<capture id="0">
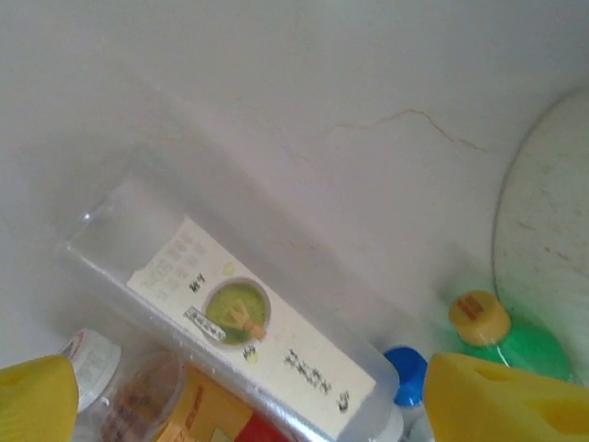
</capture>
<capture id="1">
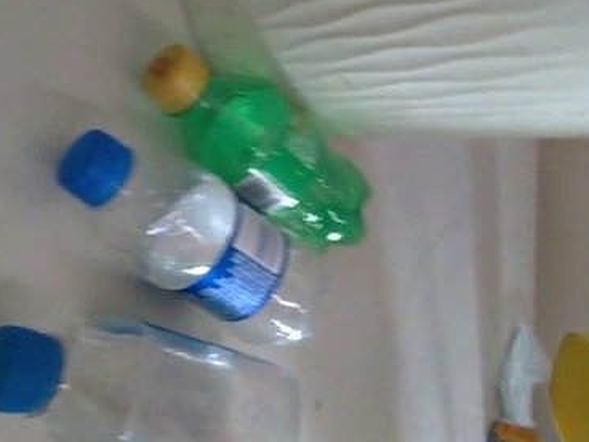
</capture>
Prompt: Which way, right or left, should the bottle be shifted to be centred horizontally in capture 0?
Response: Left.

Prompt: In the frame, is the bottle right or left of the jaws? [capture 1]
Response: Left.

